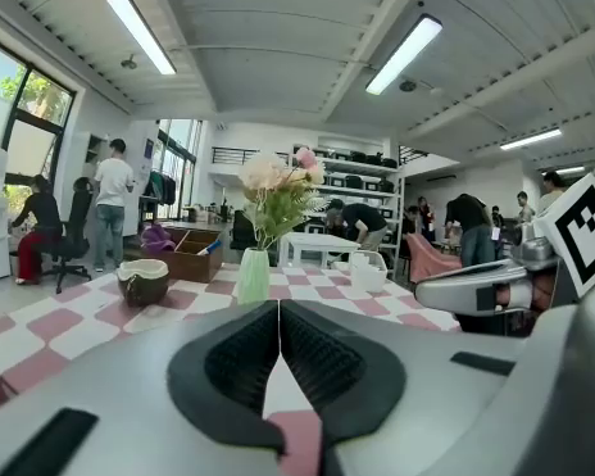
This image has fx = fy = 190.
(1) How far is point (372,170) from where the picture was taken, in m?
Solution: Its depth is about 3.095 m.
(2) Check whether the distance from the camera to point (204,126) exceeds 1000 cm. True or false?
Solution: false
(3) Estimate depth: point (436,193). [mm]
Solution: It's 4979 mm away.
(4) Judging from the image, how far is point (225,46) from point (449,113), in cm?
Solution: Somewhere around 346.9 cm.
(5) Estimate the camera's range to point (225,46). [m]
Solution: Close to 1.384 m.
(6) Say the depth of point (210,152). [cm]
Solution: The depth is 458.9 cm.
